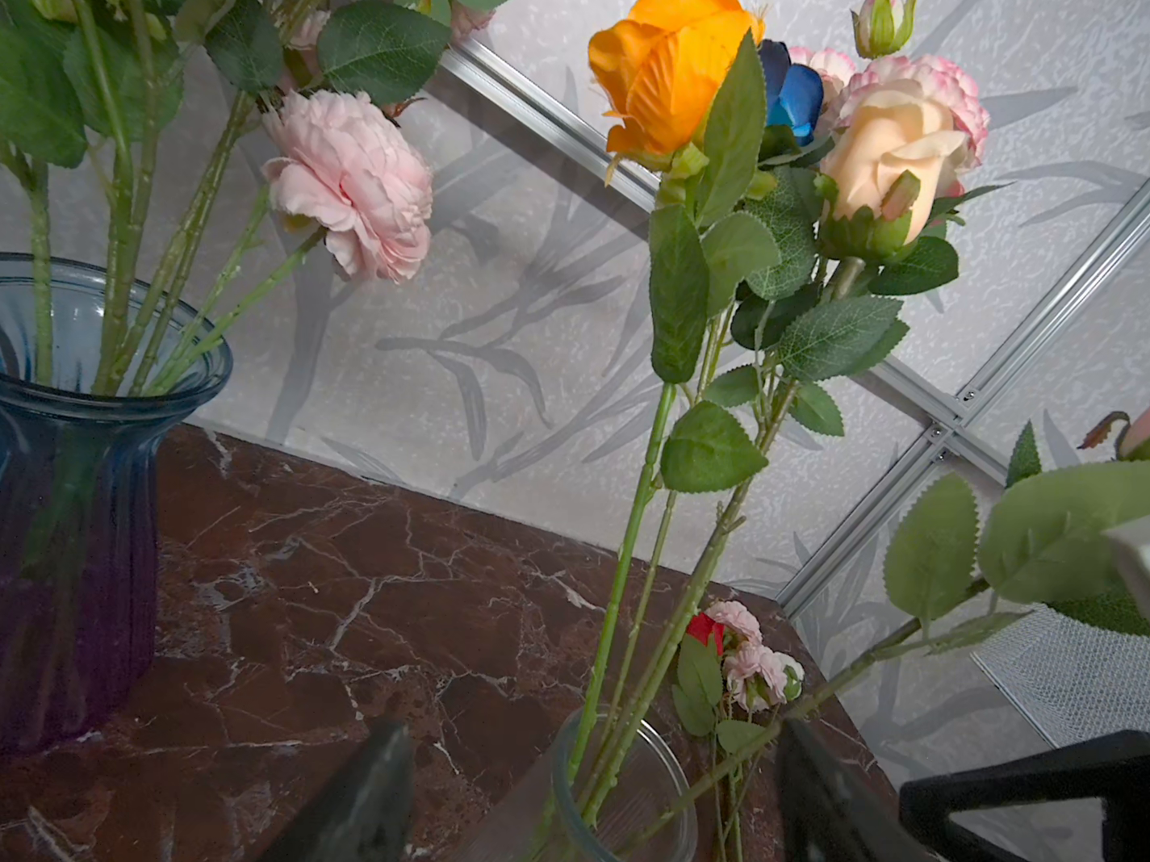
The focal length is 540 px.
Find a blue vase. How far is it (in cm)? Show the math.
Position in the image: (15, 647)
Endpoints: (42, 748), (63, 260)
Size in pixels = √((63 − 42)² + (748 − 260)²) = 488 px
Physical size ≈ 23.0 cm
Depth = focal length × physical size ÷ size in pixels = 540 × 23.0 ÷ 488 = 25.5 cm
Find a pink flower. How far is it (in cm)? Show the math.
Position in the image: (349, 176)
Endpoints: (315, 220), (401, 134)
Size in pixels = √((401 − 315)² + (220 − 134)²) = 122 px
Physical size ≈ 4.9 cm
Depth = focal length × physical size ÷ size in pixels = 540 × 4.9 ÷ 122 = 21.7 cm
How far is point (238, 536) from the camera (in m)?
0.450
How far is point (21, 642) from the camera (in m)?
0.248
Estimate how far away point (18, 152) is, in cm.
21.5
